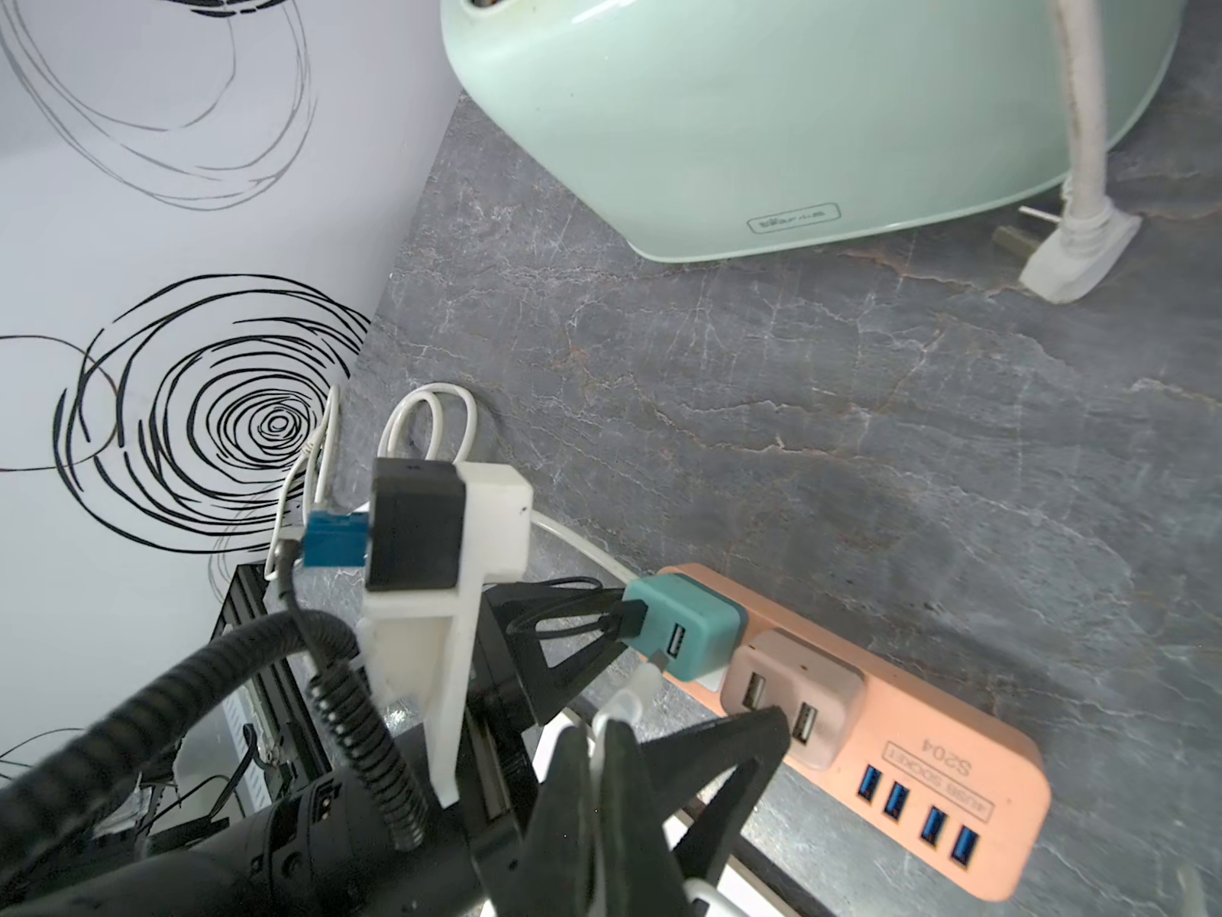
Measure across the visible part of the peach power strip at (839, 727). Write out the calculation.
Actual size ≈ 5.3 cm
Edge pixels: (806, 776), (886, 662)
Size in the image = √((886 - 806)² + (776 - 662)²) = 139 px
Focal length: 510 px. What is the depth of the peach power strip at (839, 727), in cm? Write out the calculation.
Distance = focal length · actual size / size in the image = 510 · 5.3 / 139 = 19.4 cm
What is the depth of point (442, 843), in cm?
14.8
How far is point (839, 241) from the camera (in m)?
0.255
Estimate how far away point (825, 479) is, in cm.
24.6
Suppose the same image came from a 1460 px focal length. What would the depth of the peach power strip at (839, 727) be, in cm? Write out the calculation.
Distance = focal length · actual size / size in the image = 1460 · 5.3 / 139 = 55.7 cm
